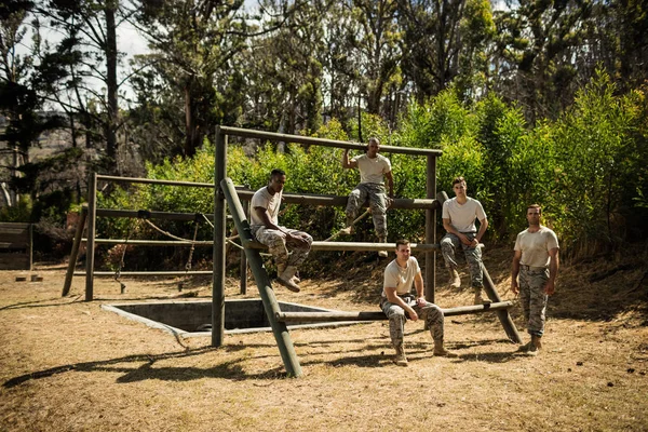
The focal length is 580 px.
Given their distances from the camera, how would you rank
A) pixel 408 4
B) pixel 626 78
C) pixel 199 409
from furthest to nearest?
pixel 408 4 > pixel 626 78 > pixel 199 409

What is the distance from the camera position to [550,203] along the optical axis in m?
9.96

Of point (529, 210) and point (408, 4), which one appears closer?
point (529, 210)

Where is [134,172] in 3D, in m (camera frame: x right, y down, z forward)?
(-10.37, -2.39, 31.84)

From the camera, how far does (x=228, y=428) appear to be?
12.1 feet

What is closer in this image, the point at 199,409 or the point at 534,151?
the point at 199,409

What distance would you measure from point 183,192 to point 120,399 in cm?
1387

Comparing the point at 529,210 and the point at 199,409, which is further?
the point at 529,210

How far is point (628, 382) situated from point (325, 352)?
279 cm

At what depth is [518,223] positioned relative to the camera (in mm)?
10875

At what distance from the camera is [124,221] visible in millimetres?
20734

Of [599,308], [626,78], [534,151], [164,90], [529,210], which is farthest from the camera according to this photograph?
[164,90]

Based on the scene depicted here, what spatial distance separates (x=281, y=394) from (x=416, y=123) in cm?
1038

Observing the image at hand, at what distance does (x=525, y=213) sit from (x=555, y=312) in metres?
2.89

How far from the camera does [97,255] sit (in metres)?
23.3

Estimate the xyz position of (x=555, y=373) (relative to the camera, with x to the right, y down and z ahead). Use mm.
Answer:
(2063, 1399, 5184)

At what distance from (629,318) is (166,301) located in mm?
6902

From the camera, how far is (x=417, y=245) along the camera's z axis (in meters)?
6.60

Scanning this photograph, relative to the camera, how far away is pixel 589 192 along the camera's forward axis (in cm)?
940

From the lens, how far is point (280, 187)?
6.07 meters

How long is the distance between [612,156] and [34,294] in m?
10.7

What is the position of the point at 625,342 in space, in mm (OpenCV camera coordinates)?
(3361, 1413, 6480)

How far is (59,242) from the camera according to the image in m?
25.6
